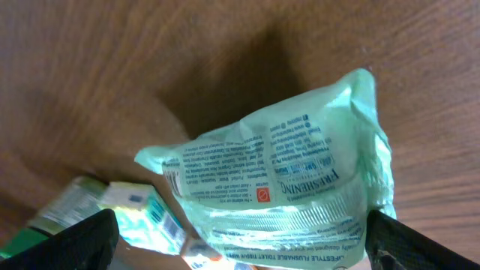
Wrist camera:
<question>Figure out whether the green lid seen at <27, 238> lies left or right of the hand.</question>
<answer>Left</answer>
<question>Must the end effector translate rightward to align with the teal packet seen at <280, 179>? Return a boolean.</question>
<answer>True</answer>
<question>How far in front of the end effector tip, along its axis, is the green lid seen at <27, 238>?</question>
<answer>0.067 m</answer>
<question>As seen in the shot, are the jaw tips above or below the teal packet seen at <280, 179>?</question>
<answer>Below</answer>
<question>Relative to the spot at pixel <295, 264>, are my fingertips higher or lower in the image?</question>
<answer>Higher</answer>
